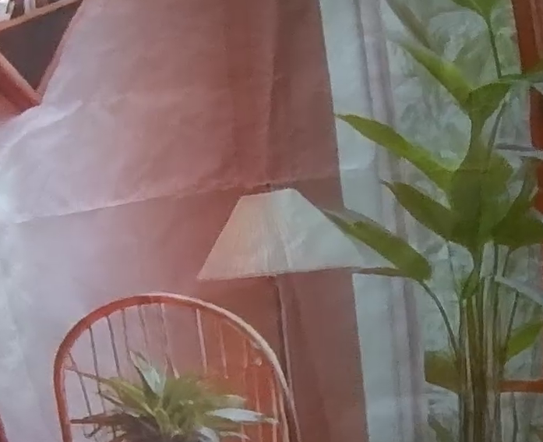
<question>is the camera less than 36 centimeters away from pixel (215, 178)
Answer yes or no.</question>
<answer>no</answer>
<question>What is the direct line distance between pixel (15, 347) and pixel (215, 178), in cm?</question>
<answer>45.4 centimeters</answer>
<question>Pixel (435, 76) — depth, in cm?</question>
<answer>79.3 centimeters</answer>
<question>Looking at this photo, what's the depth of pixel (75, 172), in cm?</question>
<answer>88.8 centimeters</answer>
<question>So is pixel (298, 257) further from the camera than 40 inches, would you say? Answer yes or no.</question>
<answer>no</answer>
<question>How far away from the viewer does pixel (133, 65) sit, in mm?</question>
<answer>861 millimeters</answer>
